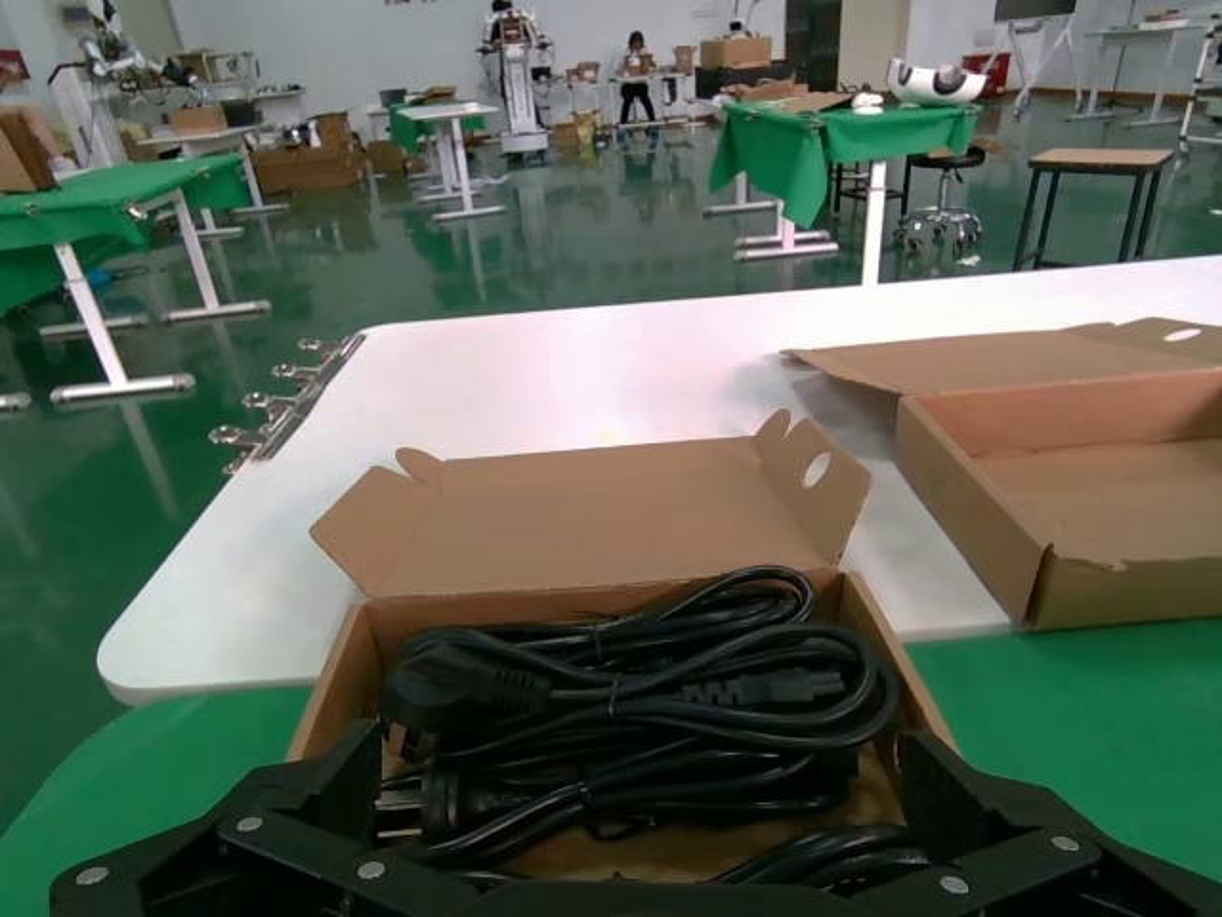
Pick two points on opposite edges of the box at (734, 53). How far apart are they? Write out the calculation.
Real size ≈ 41.2 cm
Opposite edges: (701, 55), (769, 51)
Size in the image = √((769 − 701)² + (55 − 51)²) = 68 px
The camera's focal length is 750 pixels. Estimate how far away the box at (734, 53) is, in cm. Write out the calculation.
Distance = focal length × real size / size in the image = 750 × 41.2 / 68 = 454.4 cm
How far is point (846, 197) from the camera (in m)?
4.580
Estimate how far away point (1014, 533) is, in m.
0.360
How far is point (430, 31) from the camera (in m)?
6.227
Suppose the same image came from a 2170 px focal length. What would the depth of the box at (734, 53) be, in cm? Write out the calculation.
Distance = focal length × real size / size in the image = 2170 × 41.2 / 68 = 1314.8 cm
